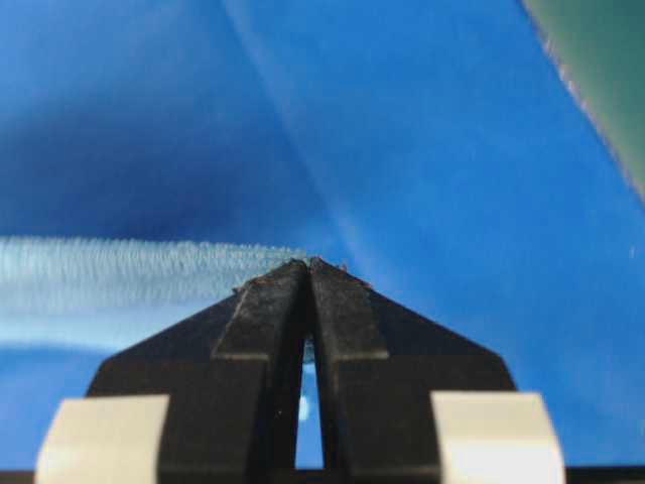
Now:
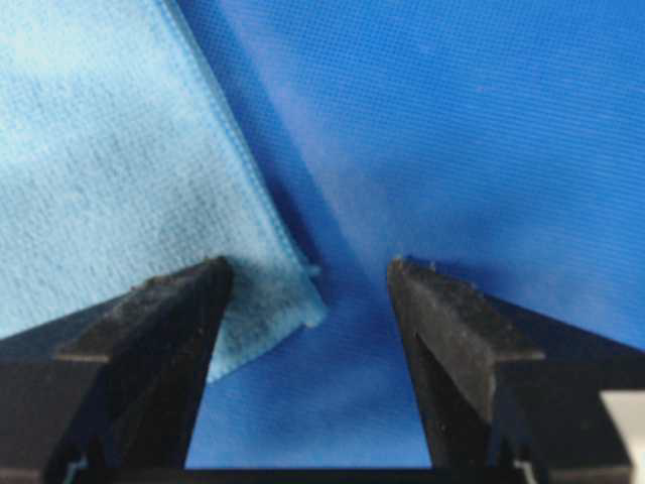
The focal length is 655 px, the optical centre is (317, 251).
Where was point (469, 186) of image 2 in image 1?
[406, 267]
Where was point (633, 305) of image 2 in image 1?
[485, 324]
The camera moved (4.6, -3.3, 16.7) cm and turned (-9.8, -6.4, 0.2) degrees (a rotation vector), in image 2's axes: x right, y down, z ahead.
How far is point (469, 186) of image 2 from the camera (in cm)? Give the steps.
In image 1: (406, 267)
Lens distortion: small
Corrected for the turn = (406, 267) rotated by (9.8, 6.4, -0.2) degrees = (483, 153)
Disparity in y = 153 − 186 = -33 px
Pixels from centre = 153 − 251 = -98 px
Depth = (focal length × move down − pixels from centre × move ahead) / disparity = (655 × (-3.3) − (-98) × 16.7) / (-33) = (-2161.5 − (-1636.6)) / (-33) = -524.9 / (-33) = 15.9 cm
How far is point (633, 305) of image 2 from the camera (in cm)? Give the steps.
In image 1: (485, 324)
Lens distortion: small
Corrected for the turn = (485, 324) rotated by (9.8, 6.4, -0.2) degrees = (565, 211)
Disparity in y = 211 − 305 = -94 px
Pixels from centre = 211 − 251 = -40 px
Depth = (focal length × move down − pixels from centre × move ahead) / disparity = (655 × (-3.3) − (-40) × 16.7) / (-94) = (-2161.5 − (-668)) / (-94) = -1493.5 / (-94) = 15.9 cm
